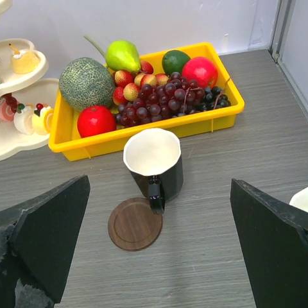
What distance is the black mug near <155, 168> from the camera at?
A. 197 mm B. 355 mm
B
depth check: point <75, 133> beyond point <187, 201>?
A. Yes B. No
A
Need depth of point <141, 276> from the camera.
A. 505 mm B. 257 mm C. 361 mm D. 184 mm
C
